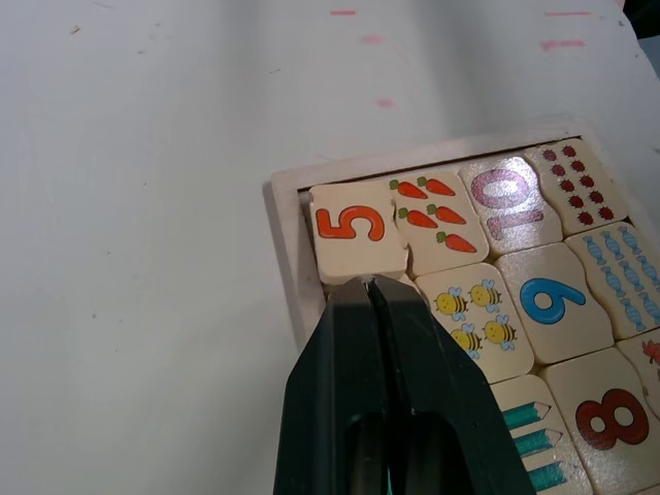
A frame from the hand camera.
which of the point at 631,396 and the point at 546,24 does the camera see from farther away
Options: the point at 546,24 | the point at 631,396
the point at 546,24
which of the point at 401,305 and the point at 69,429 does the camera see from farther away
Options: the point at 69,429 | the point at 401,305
the point at 69,429
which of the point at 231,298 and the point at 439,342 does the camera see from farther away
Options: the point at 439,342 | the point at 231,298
the point at 231,298
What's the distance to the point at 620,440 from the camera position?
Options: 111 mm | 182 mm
111 mm
